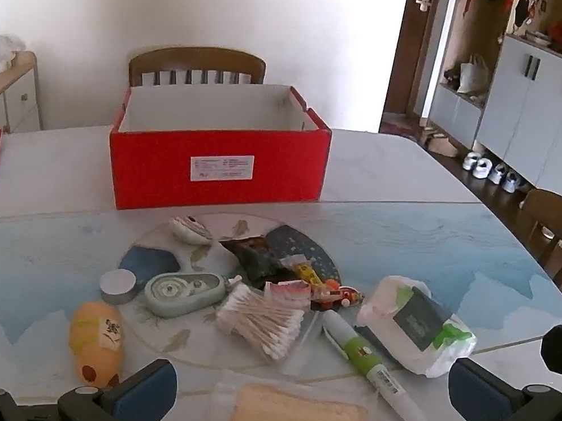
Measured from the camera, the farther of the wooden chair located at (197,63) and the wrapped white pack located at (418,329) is the wooden chair.
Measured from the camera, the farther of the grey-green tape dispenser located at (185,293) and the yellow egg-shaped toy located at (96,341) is the grey-green tape dispenser.
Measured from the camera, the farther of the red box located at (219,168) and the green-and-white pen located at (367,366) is the red box.
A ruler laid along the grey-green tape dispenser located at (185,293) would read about 81 millimeters.
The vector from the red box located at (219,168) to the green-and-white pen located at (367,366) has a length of 308 millimeters.
